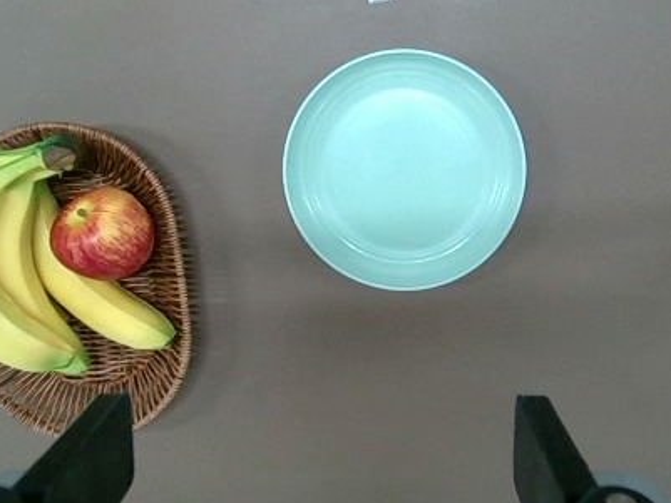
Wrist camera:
Going by the picture, should the brown wicker basket near (47,400) be shifted left or right to make it more off-centre?
=> left
Is the claim 'the brown wicker basket near (47,400) is not on the right side of the photo' correct?
=> yes
